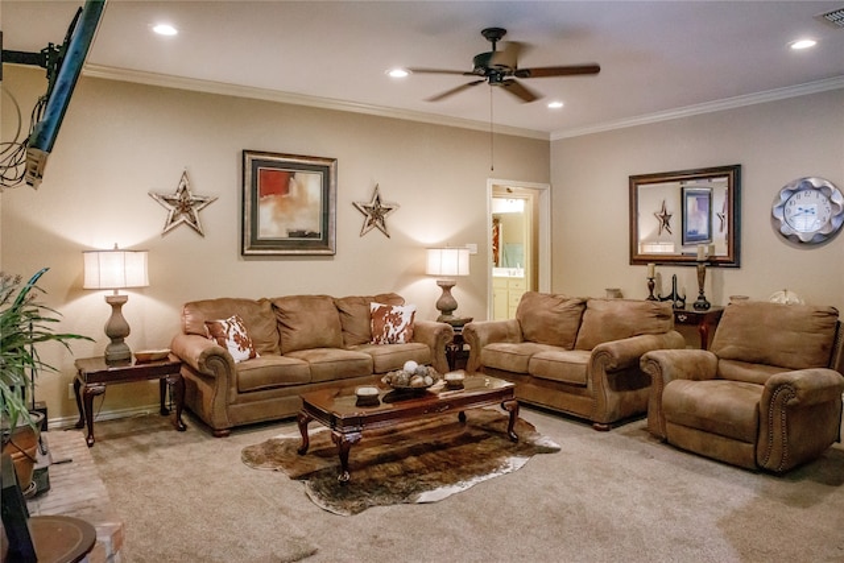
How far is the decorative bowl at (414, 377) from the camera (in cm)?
367.2
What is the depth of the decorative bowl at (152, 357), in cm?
427.0
